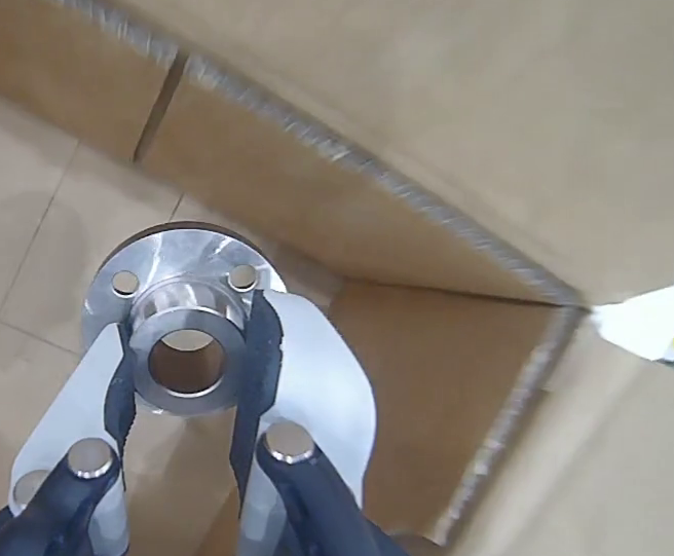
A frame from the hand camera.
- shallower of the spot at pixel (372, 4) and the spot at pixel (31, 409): spot at pixel (372, 4)
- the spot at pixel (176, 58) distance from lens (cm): 12
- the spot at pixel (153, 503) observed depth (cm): 27
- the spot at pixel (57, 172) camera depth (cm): 24
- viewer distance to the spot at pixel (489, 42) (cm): 12
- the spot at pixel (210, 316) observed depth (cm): 12
